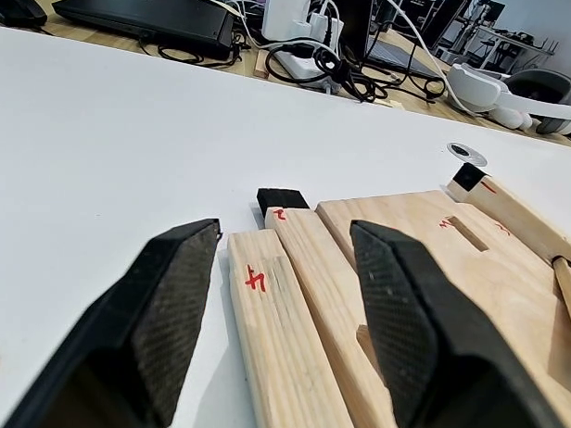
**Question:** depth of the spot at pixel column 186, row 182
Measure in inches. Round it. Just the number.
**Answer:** 8

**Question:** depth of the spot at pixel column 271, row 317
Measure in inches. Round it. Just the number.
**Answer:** 5

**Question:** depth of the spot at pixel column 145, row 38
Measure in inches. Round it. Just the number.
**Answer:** 17

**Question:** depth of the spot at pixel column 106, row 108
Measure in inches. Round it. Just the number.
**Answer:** 10

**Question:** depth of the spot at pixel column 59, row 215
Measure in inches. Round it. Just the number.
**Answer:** 6

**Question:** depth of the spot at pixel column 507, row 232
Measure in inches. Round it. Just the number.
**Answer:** 9

